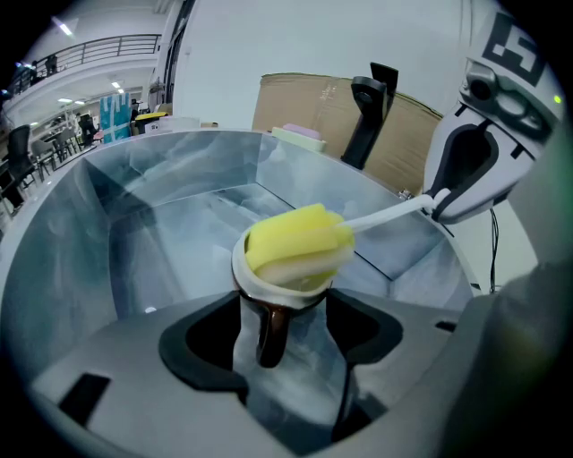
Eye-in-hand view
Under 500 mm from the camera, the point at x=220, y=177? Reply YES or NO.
YES
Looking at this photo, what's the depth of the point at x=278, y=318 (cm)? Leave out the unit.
9.3
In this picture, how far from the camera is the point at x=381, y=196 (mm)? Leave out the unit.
181
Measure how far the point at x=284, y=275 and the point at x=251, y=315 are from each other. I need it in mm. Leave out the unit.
81
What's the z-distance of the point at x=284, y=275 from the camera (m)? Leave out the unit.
0.101
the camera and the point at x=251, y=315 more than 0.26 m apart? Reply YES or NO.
NO
